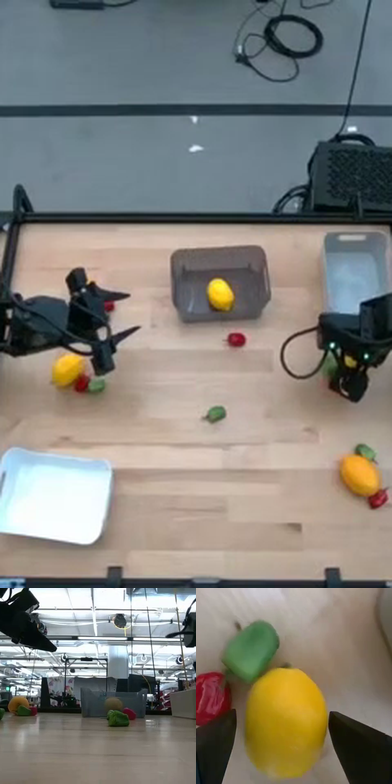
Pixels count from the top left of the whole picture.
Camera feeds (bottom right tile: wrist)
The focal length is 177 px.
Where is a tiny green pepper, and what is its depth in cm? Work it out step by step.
Position in the image: (251, 650)
Endpoints: (238, 679), (263, 620)
Apparent size = sqrt((263 - 238)**2 + (679 - 620)**2) = 64 px
Real size ~ 3.7 cm
Depth = focal length * real size / apparent size = 177 * 3.7 / 64 = 10.2 cm
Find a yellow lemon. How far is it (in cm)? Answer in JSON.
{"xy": [285, 721], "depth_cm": 8.6}
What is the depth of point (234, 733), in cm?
10.0
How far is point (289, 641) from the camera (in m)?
0.116
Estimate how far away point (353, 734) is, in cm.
8.1
